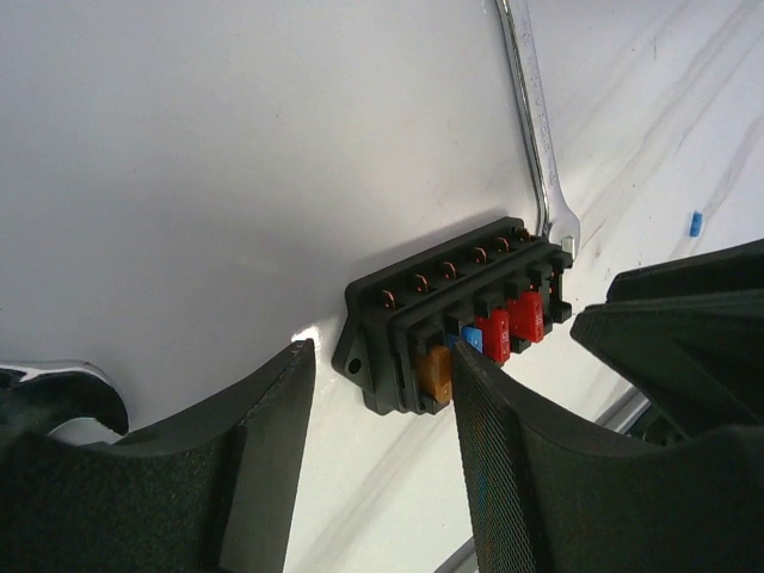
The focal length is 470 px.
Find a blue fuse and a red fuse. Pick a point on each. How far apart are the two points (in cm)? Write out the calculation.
Blue fuse: at (473, 334), depth ~ 15.8 cm
Red fuse: at (527, 310), depth ~ 17.4 cm
Offset in the image plane ~ 2.4 cm
Depth offset = 17.4 - 15.8 = 1.6 cm
Total distance = sqrt(offset in the image plane**2 + depth offset**2) = sqrt(2.4**2 + 1.6**2) = 2.9 cm
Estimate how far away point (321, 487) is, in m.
0.17
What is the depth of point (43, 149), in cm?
10.0
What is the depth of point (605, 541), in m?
0.05
